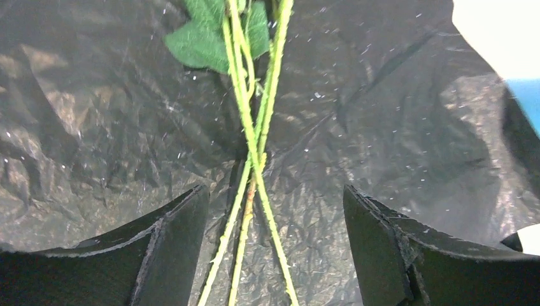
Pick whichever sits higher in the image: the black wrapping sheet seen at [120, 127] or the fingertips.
the black wrapping sheet seen at [120, 127]
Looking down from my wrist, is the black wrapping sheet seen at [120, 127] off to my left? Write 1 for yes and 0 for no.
1
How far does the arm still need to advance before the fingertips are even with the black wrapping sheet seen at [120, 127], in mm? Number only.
45
